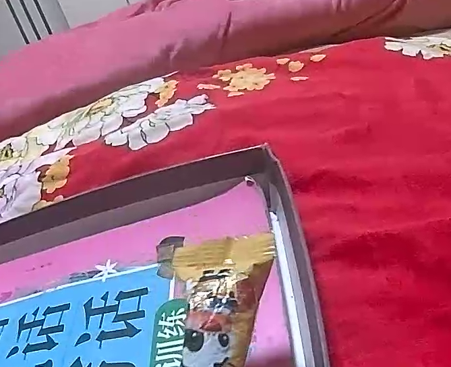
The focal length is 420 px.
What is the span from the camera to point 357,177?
0.244 meters

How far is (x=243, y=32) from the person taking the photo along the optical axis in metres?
0.599

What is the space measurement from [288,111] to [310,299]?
213 millimetres

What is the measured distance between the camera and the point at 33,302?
9.31 inches

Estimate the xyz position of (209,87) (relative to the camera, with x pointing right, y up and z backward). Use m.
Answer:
(-0.016, 0.107, -0.448)

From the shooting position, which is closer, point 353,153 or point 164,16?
point 353,153

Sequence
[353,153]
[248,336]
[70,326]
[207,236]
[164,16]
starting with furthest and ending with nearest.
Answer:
[164,16]
[353,153]
[207,236]
[70,326]
[248,336]

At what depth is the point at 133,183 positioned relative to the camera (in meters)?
0.274

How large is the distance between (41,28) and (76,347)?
335.6 cm

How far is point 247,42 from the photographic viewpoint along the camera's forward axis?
1.983 feet

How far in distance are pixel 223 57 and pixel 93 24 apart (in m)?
0.340

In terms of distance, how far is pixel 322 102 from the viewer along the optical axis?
33.8 cm

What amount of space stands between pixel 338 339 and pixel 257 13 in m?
0.548

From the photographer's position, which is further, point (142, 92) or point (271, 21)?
point (271, 21)

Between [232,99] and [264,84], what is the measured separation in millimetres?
45

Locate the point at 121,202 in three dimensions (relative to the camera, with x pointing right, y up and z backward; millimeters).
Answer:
(-70, -12, -279)

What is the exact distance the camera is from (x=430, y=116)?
289 millimetres

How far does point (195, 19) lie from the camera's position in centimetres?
62.0

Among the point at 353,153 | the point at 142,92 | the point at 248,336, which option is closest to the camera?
the point at 248,336

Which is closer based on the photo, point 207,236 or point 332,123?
point 207,236

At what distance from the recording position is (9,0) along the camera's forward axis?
2.773 m

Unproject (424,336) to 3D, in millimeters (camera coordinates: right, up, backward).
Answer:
(85, -58, -151)

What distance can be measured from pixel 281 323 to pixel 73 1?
2.674 m
